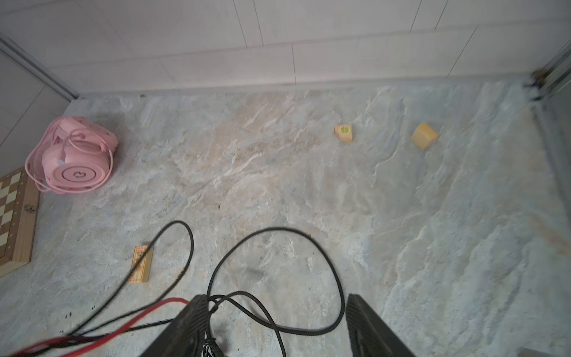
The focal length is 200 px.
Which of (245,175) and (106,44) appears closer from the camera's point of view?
(245,175)

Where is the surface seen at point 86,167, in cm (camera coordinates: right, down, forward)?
(-39.0, -5.0, 41.7)

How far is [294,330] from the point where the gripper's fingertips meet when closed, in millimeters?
235

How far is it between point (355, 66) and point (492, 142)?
270 mm

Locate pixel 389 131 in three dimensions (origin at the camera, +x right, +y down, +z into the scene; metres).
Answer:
(0.211, -0.105, 0.369)

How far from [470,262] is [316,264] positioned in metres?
0.21

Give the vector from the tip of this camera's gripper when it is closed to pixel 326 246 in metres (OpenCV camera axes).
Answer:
(0.083, 0.030, 0.224)

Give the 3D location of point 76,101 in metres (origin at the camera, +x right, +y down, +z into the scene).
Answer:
(-0.610, -0.265, 0.618)

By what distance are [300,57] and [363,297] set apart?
44.0 centimetres

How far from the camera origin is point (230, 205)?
1.245ft

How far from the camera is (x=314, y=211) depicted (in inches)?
13.51

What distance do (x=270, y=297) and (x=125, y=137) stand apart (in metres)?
0.51

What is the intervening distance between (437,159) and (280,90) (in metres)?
0.33

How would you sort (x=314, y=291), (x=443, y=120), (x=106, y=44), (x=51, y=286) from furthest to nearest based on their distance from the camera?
(x=106, y=44) → (x=51, y=286) → (x=443, y=120) → (x=314, y=291)

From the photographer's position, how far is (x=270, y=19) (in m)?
0.38

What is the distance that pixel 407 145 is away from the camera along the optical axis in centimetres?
35.2

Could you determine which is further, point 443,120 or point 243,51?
point 243,51

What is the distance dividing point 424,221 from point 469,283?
0.09m

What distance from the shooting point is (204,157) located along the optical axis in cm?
43.4

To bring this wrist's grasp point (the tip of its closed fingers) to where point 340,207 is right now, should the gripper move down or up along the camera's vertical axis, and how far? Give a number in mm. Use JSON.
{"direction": "up", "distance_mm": 25}

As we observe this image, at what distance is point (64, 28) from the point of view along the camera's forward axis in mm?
466

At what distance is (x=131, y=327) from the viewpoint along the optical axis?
33.4 centimetres

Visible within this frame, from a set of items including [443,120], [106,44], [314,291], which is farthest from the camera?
[106,44]

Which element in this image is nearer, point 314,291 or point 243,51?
point 314,291

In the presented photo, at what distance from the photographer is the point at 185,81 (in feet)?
1.77

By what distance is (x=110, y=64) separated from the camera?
53.4 centimetres

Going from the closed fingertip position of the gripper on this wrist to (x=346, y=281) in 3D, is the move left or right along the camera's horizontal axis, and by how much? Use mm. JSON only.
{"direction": "right", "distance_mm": 106}
